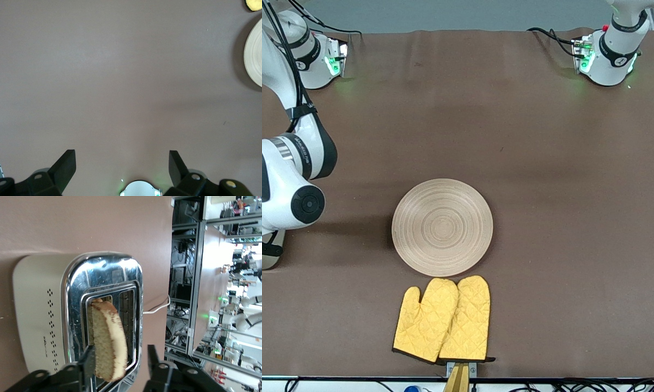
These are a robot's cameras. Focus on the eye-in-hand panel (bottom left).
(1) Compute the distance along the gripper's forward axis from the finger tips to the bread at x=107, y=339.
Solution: roughly 1.4 cm
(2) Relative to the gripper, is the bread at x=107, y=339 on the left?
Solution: yes
